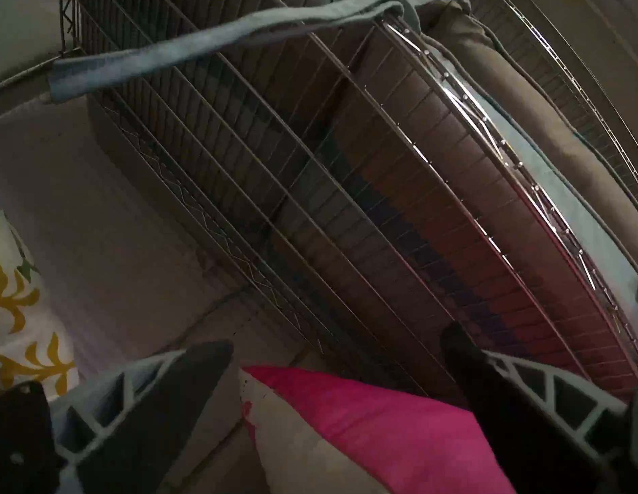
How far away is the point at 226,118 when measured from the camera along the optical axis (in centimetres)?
39.2

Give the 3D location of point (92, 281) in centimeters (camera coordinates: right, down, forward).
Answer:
(-41.6, 6.0, 57.5)

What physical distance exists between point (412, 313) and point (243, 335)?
0.389 m

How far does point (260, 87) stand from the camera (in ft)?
1.081

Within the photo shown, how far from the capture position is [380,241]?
34.7cm

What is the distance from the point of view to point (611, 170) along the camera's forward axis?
1.060ft

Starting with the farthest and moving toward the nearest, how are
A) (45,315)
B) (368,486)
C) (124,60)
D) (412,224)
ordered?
(412,224) → (45,315) → (368,486) → (124,60)

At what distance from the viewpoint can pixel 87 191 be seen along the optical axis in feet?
2.067

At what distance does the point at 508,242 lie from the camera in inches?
9.85

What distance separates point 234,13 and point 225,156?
0.601 feet

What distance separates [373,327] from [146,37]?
49.1 cm

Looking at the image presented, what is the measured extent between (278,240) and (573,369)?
388 millimetres

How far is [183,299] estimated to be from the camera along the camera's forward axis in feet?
2.062

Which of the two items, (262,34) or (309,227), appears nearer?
(262,34)

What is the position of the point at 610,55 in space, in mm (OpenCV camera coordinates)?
(569, -385, 511)

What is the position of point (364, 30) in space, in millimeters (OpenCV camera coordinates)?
(33, -164, 237)

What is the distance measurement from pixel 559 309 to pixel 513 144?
0.145m

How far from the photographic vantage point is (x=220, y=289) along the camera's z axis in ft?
2.177

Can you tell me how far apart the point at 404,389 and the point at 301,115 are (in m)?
0.427

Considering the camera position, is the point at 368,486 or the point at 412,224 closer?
the point at 368,486

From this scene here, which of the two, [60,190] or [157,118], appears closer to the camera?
[157,118]

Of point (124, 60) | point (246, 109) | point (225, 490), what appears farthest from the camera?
point (225, 490)

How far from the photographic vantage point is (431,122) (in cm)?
23.8
